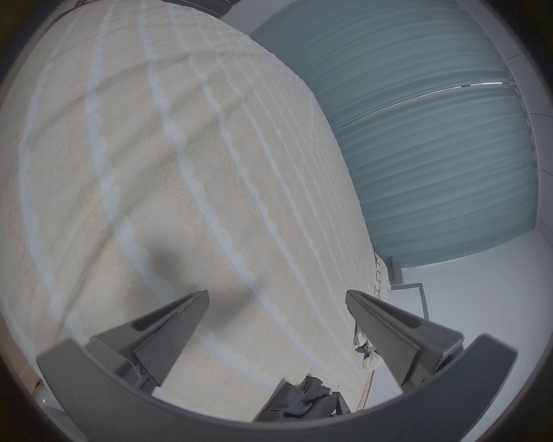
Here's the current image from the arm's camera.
Operator: How far from the camera would you say point (198, 303) is? Use cm. Roughly is fine. Number only.
Robot: 8
Operator: point (342, 341) vs point (289, 232), which is further away
Robot: point (342, 341)
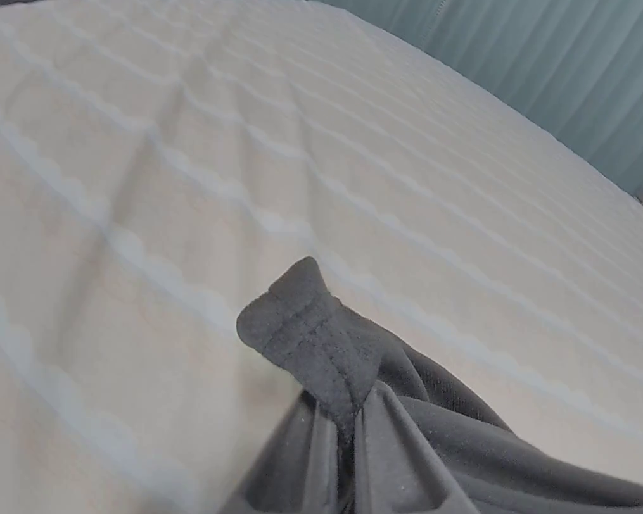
Operator: How far from the camera would you say point (322, 242) is? Use cm. Roughly is fine. Number only.
Robot: 22
Operator: point (222, 470) vs point (459, 213), which is further away
Robot: point (459, 213)
